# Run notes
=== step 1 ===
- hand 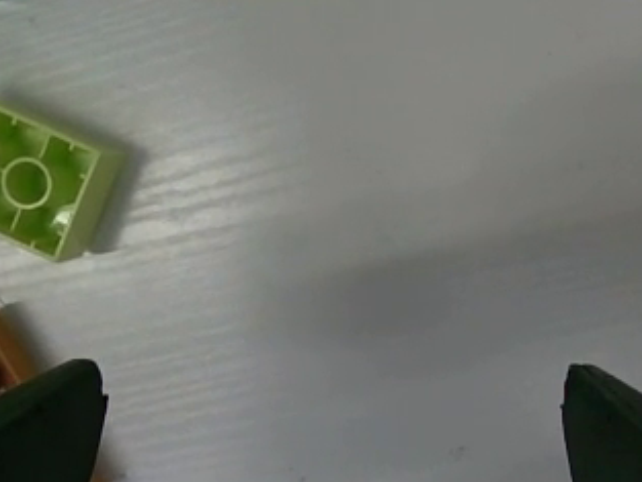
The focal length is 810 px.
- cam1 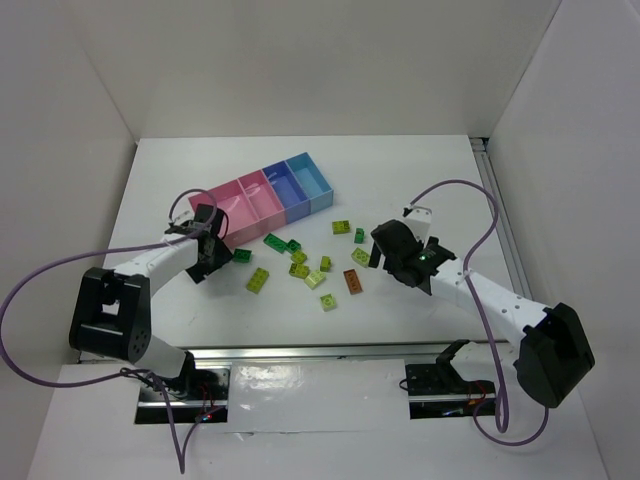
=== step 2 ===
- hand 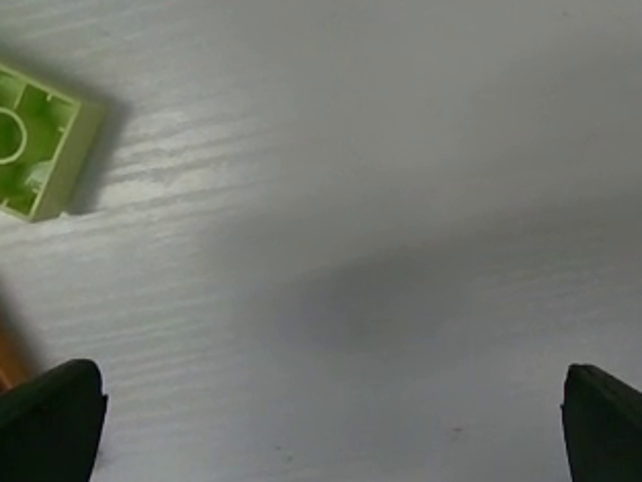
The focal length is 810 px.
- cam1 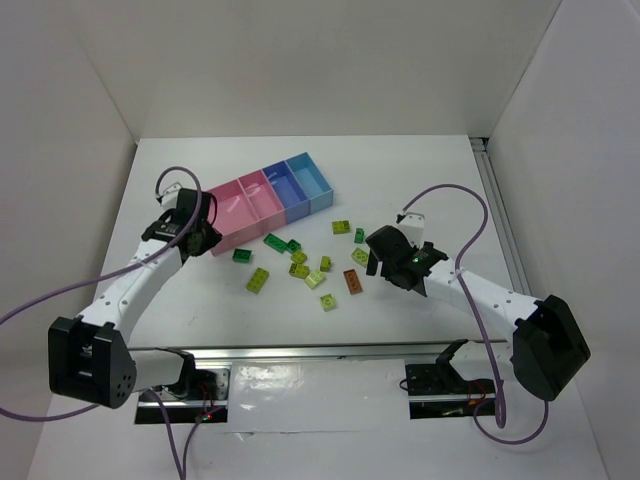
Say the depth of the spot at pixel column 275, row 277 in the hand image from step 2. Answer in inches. 8.5
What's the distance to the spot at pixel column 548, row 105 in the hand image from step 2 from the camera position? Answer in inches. 8.2
